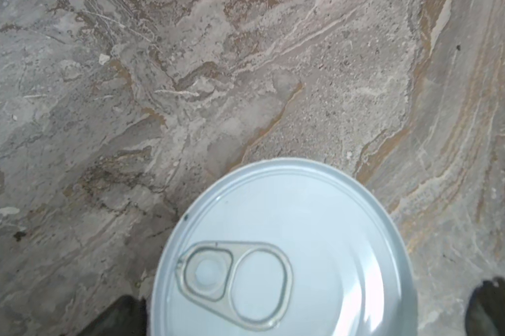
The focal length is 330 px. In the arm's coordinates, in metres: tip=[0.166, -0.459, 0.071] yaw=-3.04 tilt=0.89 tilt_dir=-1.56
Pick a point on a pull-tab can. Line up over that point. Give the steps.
Pull-tab can: at (283, 286)
Spot straight below the gripper: (298, 311)
Offset right in the image ≈ -0.004 m
Offset up in the image ≈ 0.006 m
Image right, in the arm's axes = (cos(yaw), sin(yaw)) = (cos(-3.04), sin(-3.04)) = (-0.995, -0.101)
Image up, in the arm's axes = (-sin(yaw), cos(yaw)) = (0.101, -0.995)
Move = offset right · image right + offset up · image up = -0.004 · (-0.995, -0.101) + 0.006 · (0.101, -0.995) = (0.005, -0.006) m
Goal = tip + move = (0.166, -0.459) + (0.005, -0.006) = (0.171, -0.465) m
Length of the move = √(0.005² + (-0.006)²) = 0.008 m
Lined up before the move (within 0.02 m)? 0.008 < 0.02, so yes
